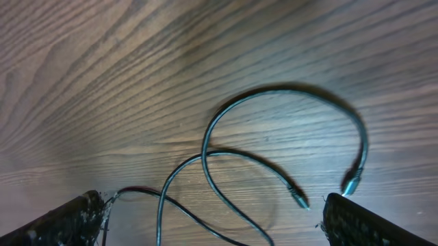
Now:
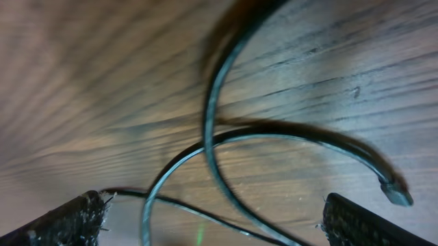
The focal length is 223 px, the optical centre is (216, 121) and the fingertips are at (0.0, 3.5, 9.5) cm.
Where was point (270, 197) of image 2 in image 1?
[235, 201]
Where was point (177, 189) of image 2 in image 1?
[177, 190]
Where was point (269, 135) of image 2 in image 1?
[233, 155]
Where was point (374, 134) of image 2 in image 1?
[279, 160]
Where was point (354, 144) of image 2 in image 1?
[272, 165]
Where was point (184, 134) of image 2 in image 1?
[192, 150]
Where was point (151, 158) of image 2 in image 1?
[169, 164]
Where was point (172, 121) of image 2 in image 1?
[187, 142]
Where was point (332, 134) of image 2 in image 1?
[261, 158]
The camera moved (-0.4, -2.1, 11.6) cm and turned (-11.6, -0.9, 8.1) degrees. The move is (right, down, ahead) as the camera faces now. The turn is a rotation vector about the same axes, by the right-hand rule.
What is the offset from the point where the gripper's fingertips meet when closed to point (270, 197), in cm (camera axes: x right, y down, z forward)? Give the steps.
Match in image 1: (235, 201)
Lens distortion: small
With the camera's turn undone = (235, 201) rotated by (11.6, 0.9, -8.1) degrees = (245, 150)
Parallax in y = 150 − 197 = -47 px
Pixels from centre = 150 − 121 = 29 px
Depth = (focal length × move down − pixels from centre × move ahead) ÷ parallax = (223 × (-2.1) − 29 × 11.6) ÷ (-47) = (-468.3 − 336.4) ÷ (-47) = -804.7 ÷ (-47) = 17.1 cm
Right of the camera = (x − centre x) × depth ÷ focal length = (270 − 216) × 17.1 ÷ 223 = 4.1 cm
Down from the camera = (y − centre y) × depth ÷ focal length = (197 − 121) × 17.1 ÷ 223 = 5.8 cm
From the fingertips = (right, down, depth) − fingertips = (4.1, 5.8, 17.1) − (0.0, 3.5, 9.5) = (4.1, 2.3, 7.6) cm
Between the fingers? no
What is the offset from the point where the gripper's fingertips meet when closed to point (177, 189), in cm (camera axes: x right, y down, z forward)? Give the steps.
Match in image 1: (177, 190)
Lens distortion: small
With the camera's turn undone = (177, 190) rotated by (11.6, 0.9, -8.1) degrees = (189, 147)
Parallax in y = 147 − 189 = -42 px
Pixels from centre = 147 − 121 = 26 px
Depth = (focal length × move down − pixels from centre × move ahead) ÷ parallax = (223 × (-2.1) − 26 × 11.6) ÷ (-42) = (-468.3 − 301.6) ÷ (-42) = -769.9 ÷ (-42) = 18.3 cm
Right of the camera = (x − centre x) × depth ÷ focal length = (177 − 216) × 18.3 ÷ 223 = -3.2 cm
Down from the camera = (y − centre y) × depth ÷ focal length = (189 − 121) × 18.3 ÷ 223 = 5.6 cm
From the fingertips = (right, down, depth) − fingertips = (-3.2, 5.6, 18.3) − (0.0, 3.5, 9.5) = (-3.2, 2.1, 8.8) cm
Between the fingers? no
